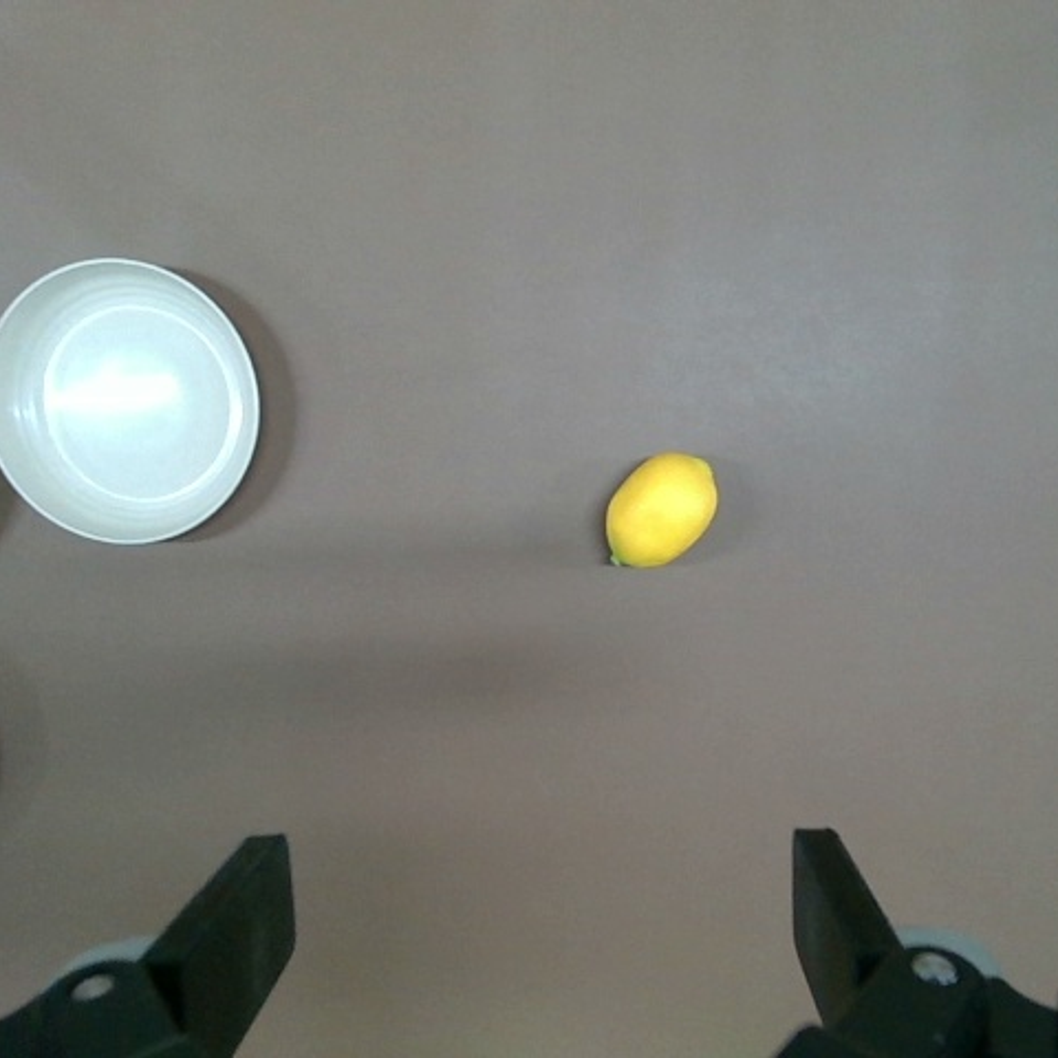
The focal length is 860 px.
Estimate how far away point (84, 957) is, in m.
0.670
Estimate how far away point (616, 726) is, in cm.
63.7
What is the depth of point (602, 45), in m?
0.581
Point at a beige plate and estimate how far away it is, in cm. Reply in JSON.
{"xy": [122, 402], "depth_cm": 60.8}
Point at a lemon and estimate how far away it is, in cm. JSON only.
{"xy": [662, 508], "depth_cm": 56.0}
